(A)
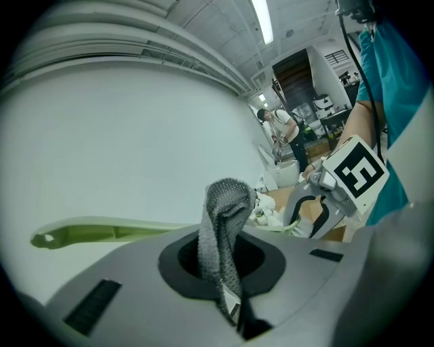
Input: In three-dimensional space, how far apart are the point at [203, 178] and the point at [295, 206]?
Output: about 657 mm
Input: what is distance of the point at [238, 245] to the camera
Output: about 74 mm
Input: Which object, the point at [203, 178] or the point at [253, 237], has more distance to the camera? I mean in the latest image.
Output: the point at [203, 178]
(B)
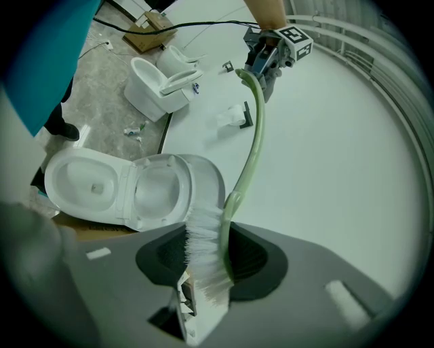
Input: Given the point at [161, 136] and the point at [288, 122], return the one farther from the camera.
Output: the point at [161, 136]
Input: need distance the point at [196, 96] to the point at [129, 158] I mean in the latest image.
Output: about 944 mm
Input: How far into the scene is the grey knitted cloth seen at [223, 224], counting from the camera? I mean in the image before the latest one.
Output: about 77 mm
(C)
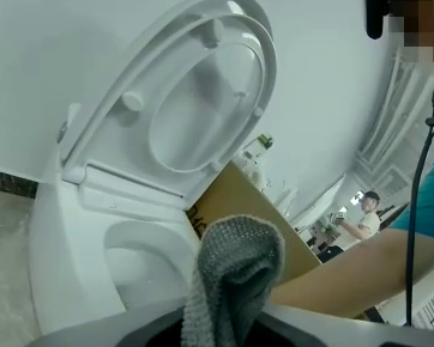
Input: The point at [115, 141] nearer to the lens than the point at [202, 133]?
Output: yes
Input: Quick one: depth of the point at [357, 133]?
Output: about 2022 mm
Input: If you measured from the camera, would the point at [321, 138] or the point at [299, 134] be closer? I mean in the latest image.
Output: the point at [299, 134]
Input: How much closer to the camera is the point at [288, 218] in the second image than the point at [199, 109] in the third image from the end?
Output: 599 mm
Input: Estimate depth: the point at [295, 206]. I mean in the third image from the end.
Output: about 159 mm
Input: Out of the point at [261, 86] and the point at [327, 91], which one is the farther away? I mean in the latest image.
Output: the point at [327, 91]
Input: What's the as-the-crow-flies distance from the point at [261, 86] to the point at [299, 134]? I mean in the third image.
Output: about 964 mm
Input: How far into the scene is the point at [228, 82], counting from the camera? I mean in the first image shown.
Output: about 1788 mm
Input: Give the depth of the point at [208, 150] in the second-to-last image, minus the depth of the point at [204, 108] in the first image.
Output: -256 mm
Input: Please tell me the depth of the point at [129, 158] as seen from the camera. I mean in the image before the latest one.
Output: about 827 mm
